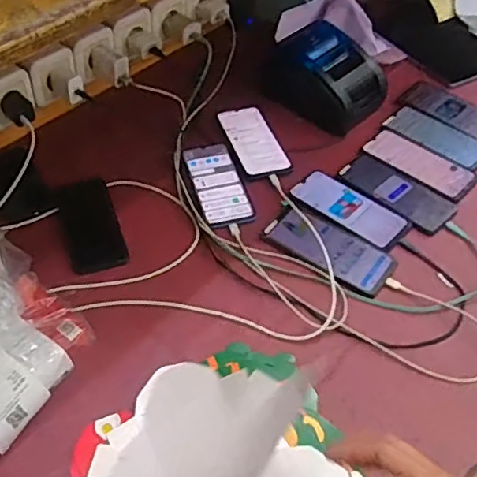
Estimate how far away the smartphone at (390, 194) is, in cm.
86.3
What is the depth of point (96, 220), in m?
0.832
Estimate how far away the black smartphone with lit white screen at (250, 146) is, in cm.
94.9
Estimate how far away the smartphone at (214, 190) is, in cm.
88.9
